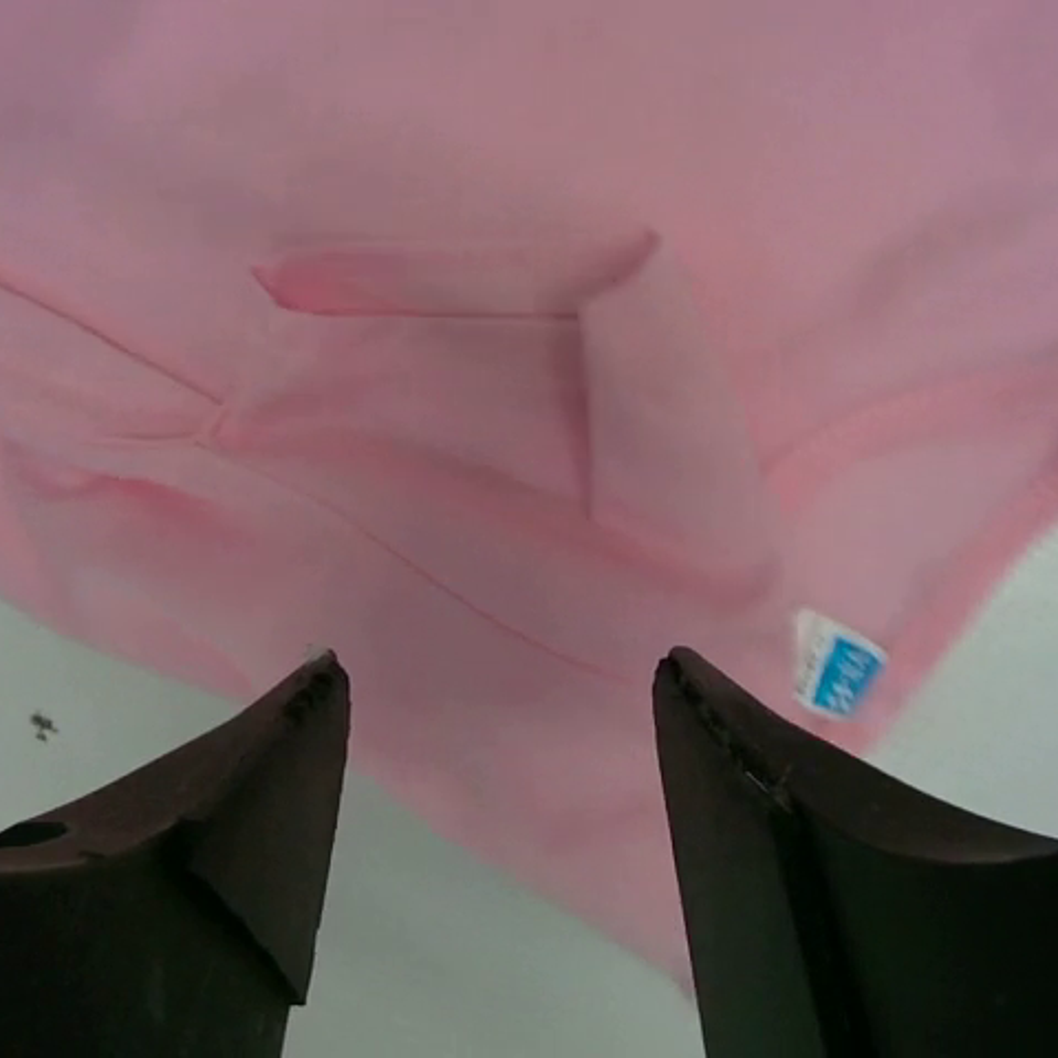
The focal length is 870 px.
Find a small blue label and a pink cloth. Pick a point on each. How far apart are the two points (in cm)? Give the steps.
Small blue label: at (854, 666), depth ≈ 24.3 cm
Pink cloth: at (494, 351), depth ≈ 24.0 cm
Difference in the image plane ≈ 13.4 cm
Depth difference = 24.3 - 24.0 = 0.3 cm
Straight-line distance = √(difference in the image plane² + depth difference²) = √(13.4² + 0.3²) = 13.4 cm
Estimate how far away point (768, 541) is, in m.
0.240
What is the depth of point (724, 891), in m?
0.103
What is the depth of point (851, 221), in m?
0.221
